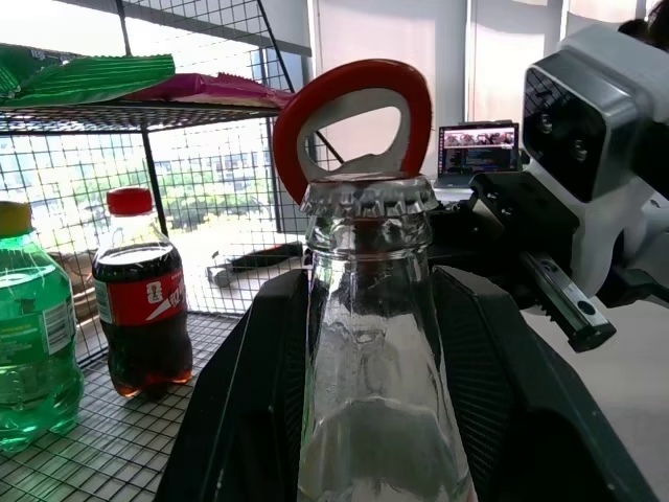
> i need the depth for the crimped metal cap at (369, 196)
about 0.088m
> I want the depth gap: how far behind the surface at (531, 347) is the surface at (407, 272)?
about 0.025m
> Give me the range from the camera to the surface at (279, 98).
about 0.304m
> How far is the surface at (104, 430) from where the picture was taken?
about 0.283m
